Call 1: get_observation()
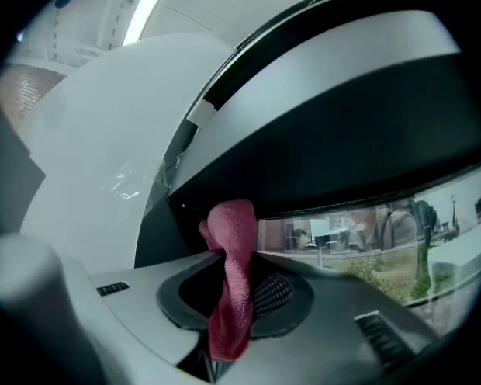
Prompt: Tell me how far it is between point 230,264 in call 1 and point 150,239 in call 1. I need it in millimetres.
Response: about 82 mm

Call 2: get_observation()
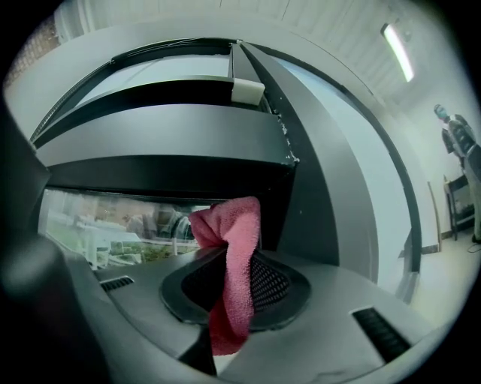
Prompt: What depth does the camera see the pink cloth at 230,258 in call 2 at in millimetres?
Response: about 91 mm

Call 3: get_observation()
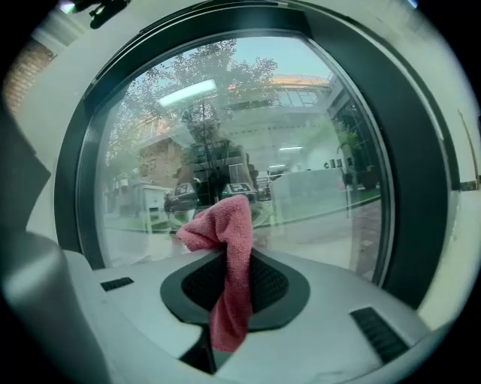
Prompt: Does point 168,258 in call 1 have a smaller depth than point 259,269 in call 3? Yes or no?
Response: no

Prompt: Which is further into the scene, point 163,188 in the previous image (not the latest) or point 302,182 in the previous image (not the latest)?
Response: point 163,188 in the previous image (not the latest)

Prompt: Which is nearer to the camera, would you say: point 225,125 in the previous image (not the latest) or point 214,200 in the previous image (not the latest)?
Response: point 225,125 in the previous image (not the latest)

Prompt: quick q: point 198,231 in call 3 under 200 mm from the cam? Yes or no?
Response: yes

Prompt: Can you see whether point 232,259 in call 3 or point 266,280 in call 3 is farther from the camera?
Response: point 232,259 in call 3

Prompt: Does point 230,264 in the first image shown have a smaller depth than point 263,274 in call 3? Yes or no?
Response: no

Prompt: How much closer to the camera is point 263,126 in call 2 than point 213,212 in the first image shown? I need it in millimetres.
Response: 28 mm

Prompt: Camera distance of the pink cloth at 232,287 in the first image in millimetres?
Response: about 86 mm

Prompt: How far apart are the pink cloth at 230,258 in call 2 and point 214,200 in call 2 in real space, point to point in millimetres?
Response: about 68 mm

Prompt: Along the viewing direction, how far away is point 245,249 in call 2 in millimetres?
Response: about 91 mm

